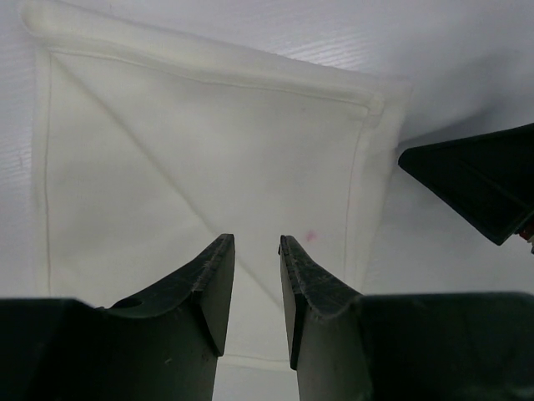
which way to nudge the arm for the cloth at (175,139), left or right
For the cloth, it's left.
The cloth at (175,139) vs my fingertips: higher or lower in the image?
In the image, the cloth at (175,139) appears higher than the fingertips.
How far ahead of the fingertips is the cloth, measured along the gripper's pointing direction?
The cloth is 93 mm ahead.
